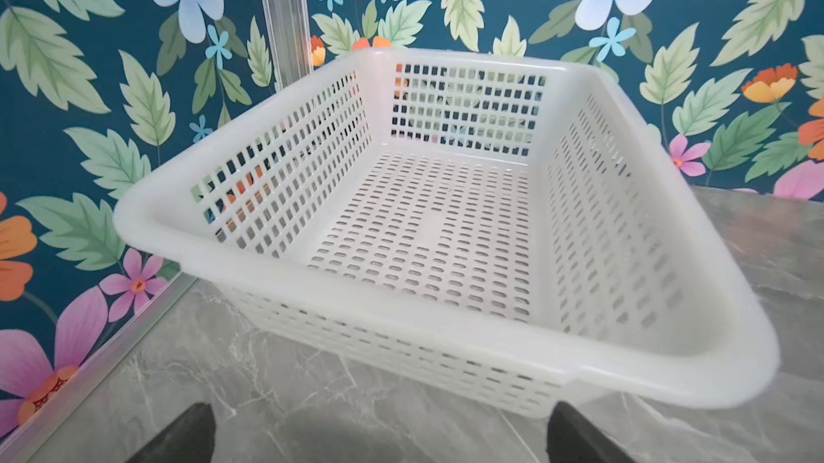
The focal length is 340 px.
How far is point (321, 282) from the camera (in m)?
0.13
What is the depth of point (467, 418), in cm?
19.0
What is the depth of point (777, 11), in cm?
31.3
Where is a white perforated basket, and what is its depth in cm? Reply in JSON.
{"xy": [444, 216], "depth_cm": 32.2}
